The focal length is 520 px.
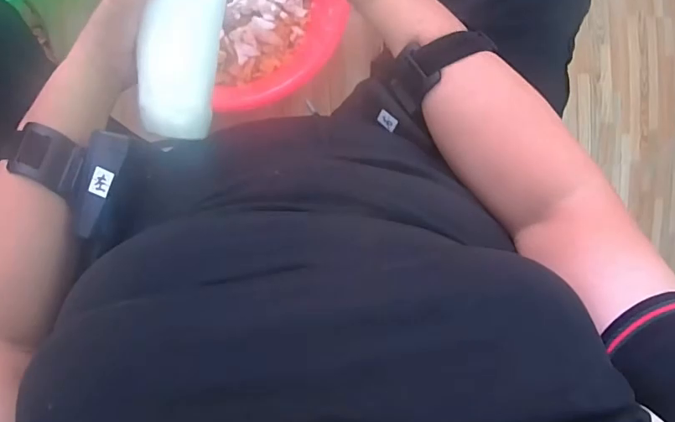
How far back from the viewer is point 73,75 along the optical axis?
11.77 inches

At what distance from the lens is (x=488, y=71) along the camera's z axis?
0.327 m

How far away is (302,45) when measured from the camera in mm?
704

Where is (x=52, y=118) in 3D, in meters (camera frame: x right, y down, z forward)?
(-0.187, -0.051, 0.297)

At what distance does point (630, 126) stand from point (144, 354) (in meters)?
1.021

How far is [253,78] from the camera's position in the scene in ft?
2.287

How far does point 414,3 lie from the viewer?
0.344 meters

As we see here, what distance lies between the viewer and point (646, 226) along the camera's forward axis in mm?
1018

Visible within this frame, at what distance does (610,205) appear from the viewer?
0.953 ft

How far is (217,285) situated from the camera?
0.726 ft

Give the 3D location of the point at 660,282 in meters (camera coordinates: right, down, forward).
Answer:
(0.172, 0.048, 0.240)

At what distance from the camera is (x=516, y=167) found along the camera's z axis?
317 millimetres

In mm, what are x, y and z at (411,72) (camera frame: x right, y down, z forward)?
(51, -94, 343)
